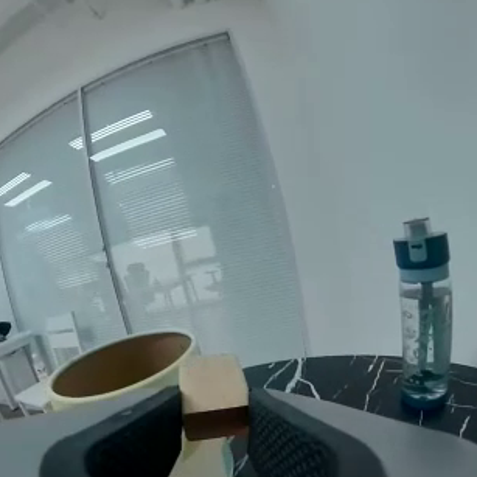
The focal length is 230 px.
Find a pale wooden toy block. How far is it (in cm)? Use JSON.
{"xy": [213, 395], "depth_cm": 10.0}
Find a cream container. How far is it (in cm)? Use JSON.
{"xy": [118, 362], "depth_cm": 31.8}
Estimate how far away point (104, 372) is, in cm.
29.8
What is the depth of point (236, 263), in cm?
127.1
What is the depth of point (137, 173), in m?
1.284
